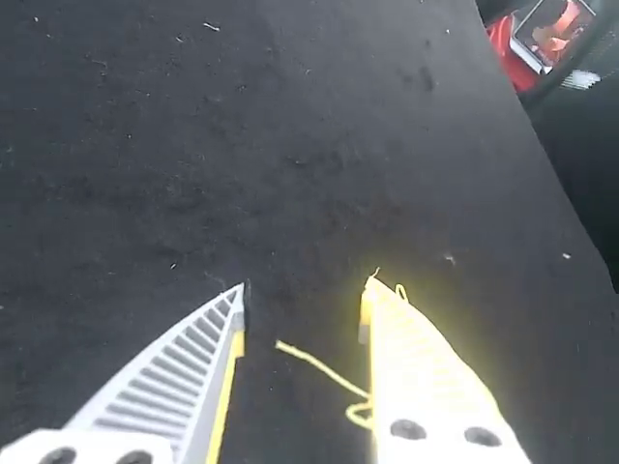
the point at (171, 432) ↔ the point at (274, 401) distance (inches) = 5.7
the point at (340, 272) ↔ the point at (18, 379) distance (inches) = 6.5
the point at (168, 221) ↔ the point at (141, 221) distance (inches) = 0.5
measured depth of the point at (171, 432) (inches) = 3.1
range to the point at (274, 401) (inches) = 8.4
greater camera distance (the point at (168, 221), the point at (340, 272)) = point at (340, 272)
